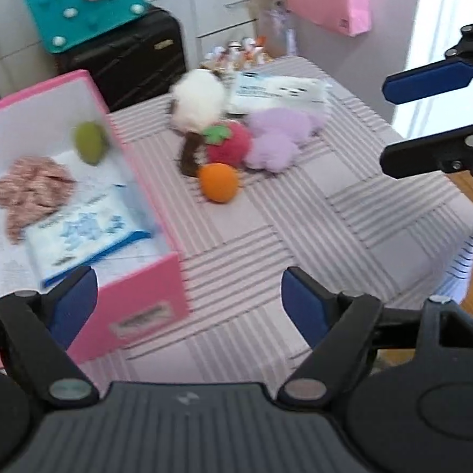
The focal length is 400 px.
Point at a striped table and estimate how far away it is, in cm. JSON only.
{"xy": [318, 236], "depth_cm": 39.0}
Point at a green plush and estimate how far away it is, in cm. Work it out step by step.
Pixel: (91, 142)
Edges: (86, 120), (97, 165)
Size in pixels = sqrt((97 - 86)^2 + (165 - 120)^2) = 46 px
Physical size: about 5.7 cm
Distance = focal length * physical size / size in pixels = 400 * 5.7 / 46 = 49.6 cm
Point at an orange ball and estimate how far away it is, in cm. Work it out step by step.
Pixel: (218, 182)
Edges: (199, 183), (240, 183)
Size in pixels = 240 - 199 = 41 px
Physical size: about 4.3 cm
Distance = focal length * physical size / size in pixels = 400 * 4.3 / 41 = 42.0 cm
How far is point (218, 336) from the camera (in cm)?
33.2
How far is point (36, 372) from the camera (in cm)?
6.6
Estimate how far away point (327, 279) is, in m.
0.355
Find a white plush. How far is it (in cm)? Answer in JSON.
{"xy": [199, 102], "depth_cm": 47.2}
